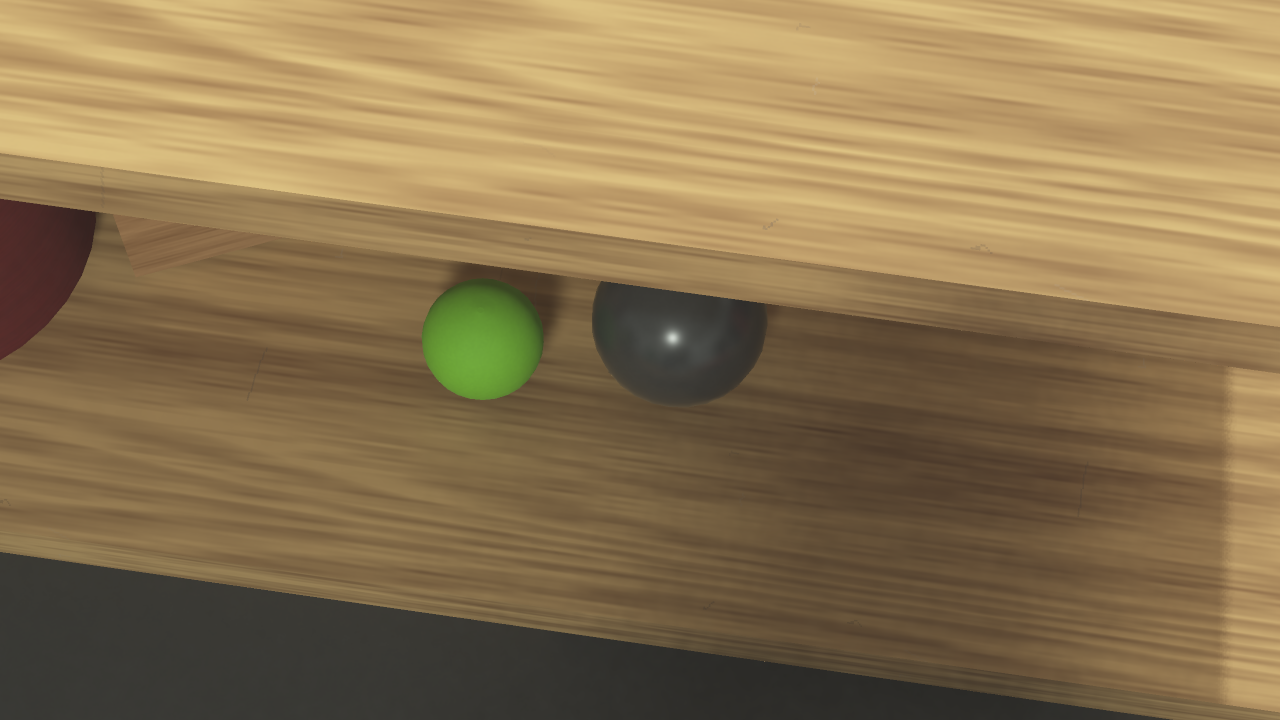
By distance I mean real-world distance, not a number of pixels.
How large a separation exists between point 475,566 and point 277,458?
0.173 feet

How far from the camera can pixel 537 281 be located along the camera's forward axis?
51.3 centimetres

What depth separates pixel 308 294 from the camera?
51.0 cm

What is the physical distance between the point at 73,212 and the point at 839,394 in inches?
7.17

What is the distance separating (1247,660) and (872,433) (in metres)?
0.097

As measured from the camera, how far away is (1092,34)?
1.144ft

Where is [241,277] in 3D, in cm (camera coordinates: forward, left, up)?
(51.2, 9.5, 2.0)

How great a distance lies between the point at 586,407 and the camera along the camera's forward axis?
498 millimetres

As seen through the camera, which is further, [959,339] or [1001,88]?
[959,339]

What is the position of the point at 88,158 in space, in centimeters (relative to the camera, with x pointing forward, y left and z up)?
(33.2, 8.5, 3.1)

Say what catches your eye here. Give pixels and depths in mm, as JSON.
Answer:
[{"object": "ball", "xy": [676, 342], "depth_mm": 468}]

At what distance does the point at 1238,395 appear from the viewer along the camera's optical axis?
505 mm

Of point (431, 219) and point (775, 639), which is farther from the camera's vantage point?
point (775, 639)

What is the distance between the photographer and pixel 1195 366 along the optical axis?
1.667ft

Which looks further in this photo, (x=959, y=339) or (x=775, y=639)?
(x=959, y=339)

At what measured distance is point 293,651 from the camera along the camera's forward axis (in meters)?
0.484

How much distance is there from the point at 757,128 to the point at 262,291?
204 mm

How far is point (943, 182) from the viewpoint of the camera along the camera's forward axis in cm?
33.5
